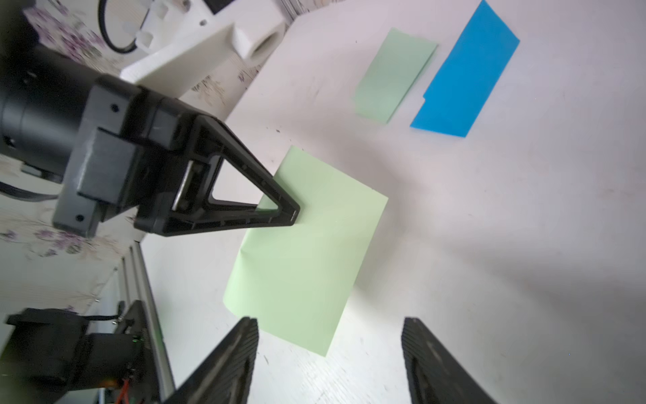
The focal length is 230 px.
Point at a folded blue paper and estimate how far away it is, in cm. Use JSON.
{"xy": [464, 70], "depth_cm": 22.2}
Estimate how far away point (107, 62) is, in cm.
45.8
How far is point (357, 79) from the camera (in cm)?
35.9
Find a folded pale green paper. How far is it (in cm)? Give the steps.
Location: (394, 75)
Edges: (370, 63), (410, 86)
Apparent size = √((410 − 370)² + (86 − 63)²) = 46 px
Actual size ≈ 5.9 cm
Depth = focal length × actual size / apparent size = 230 × 5.9 / 46 = 29.5 cm
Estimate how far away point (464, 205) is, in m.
0.20
